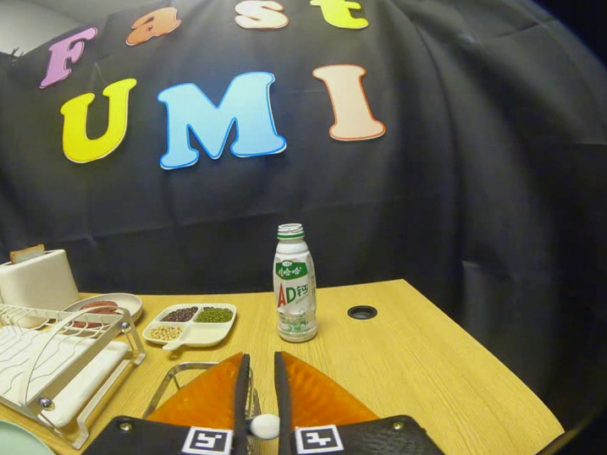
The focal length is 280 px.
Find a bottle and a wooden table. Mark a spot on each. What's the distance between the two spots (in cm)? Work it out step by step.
Bottle: at (295, 282), depth: about 38.1 cm
Wooden table: at (419, 370), depth: about 27.5 cm
Difference across the image: about 19.4 cm
Depth difference = 38.1 - 27.5 = 10.6 cm
Distance = sqrt(difference across the image^2 + depth difference^2) = sqrt(19.4^2 + 10.6^2) = 22.1 cm
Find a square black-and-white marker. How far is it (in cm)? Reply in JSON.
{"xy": [207, 441], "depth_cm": 6.0}
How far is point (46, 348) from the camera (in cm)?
34.4
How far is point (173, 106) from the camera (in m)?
0.667
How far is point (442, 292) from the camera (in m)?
0.716
